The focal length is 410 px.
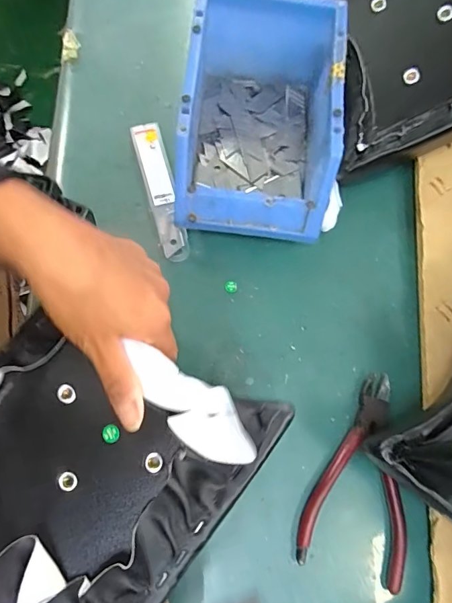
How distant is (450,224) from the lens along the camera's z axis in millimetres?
381

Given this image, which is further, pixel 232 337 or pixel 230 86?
pixel 230 86

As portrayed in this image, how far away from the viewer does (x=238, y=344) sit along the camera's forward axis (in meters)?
0.337

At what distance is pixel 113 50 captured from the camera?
0.432 meters

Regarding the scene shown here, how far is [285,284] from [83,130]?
0.234 meters

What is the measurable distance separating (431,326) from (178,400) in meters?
0.229

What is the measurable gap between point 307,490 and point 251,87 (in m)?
0.364

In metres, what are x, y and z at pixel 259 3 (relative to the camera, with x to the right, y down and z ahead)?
(0.025, -0.229, 0.363)

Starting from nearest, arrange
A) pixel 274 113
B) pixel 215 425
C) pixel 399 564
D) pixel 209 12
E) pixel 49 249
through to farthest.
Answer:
1. pixel 49 249
2. pixel 215 425
3. pixel 399 564
4. pixel 209 12
5. pixel 274 113

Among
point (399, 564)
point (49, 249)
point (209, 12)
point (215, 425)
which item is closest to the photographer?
point (49, 249)

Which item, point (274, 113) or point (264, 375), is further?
point (274, 113)

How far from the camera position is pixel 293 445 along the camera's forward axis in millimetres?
312

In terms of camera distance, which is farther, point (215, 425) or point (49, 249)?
point (215, 425)

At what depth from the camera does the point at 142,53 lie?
0.431 metres

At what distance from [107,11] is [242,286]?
308mm

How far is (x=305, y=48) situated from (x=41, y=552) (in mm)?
434

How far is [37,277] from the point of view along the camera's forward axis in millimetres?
211

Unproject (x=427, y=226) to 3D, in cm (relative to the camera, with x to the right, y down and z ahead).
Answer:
(17.5, -6.1, 38.0)

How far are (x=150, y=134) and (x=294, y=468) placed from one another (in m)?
0.304

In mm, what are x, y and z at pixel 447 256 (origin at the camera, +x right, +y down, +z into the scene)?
(190, -35, 370)

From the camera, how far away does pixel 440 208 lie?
385mm

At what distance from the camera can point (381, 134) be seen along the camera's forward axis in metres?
0.360

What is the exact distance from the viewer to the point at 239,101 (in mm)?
410
